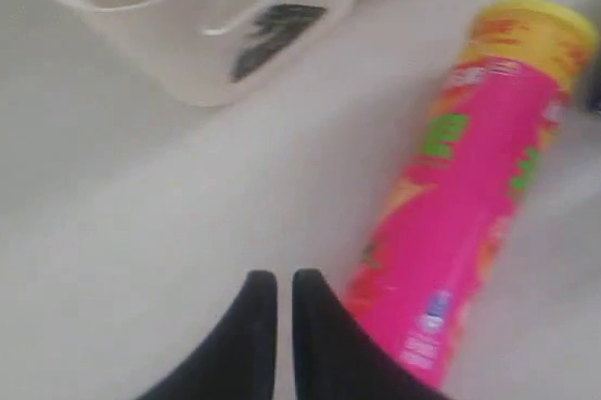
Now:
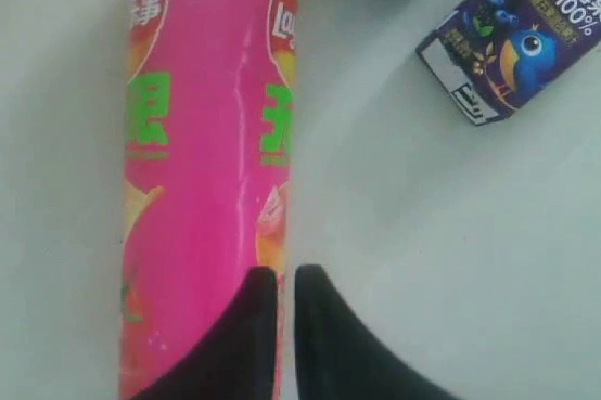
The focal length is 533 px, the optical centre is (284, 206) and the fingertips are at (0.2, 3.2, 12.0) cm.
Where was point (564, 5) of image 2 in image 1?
out of view
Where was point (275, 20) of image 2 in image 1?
[546, 108]
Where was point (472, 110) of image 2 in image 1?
out of view
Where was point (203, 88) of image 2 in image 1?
[487, 132]
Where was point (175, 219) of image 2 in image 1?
[432, 210]
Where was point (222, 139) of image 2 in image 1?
[487, 168]
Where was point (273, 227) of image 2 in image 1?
[495, 241]
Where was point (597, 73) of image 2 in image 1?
out of view
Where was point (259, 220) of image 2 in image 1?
[488, 233]
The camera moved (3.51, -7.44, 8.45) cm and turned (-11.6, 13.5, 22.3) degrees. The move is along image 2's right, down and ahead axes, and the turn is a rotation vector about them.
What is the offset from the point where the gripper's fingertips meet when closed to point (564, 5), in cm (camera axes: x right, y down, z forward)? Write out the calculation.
Match in image 1: out of view, so can't triangulate
Depth by eye ≈ 22.9 cm
Right of the camera ≈ 11.9 cm
Down from the camera ≈ -8.5 cm
Offset = (right, down, depth) − fingertips = (11.9, -8.5, 22.9) − (0.2, 3.2, 12.0) = (11.7, -11.7, 10.9) cm
Would the fingertips close on that exact spot? no
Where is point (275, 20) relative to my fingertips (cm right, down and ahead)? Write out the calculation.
Match in image 1: (546, 108)
Lens distortion: small
With the camera's turn undone = (546, 108) rotated by (11.6, -13.5, -22.3) degrees = (344, -66)
Disparity in y = -66 − 20 = -86 px
Pixels from centre = -66 − 206 = -272 px
Depth = (focal length × move down − pixels from centre × move ahead) ÷ disparity = (533 × (-7.44) − (-272) × 8.45) ÷ (-86) = (-3965.52 − (-2298.4)) ÷ (-86) = -1667.12 ÷ (-86) = 19.4 cm
Right of the camera = (x − centre x) × depth ÷ focal length = (275 − 284) × 19.4 ÷ 533 = -0.3 cm
Down from the camera = (y − centre y) × depth ÷ focal length = (20 − 206) × 19.4 ÷ 533 = -6.8 cm
Offset = (right, down, depth) − fingertips = (-0.3, -6.8, 19.4) − (0.2, 3.2, 12.0) = (-0.5, -10.0, 7.4) cm
Would the fingertips close on that exact spot? no
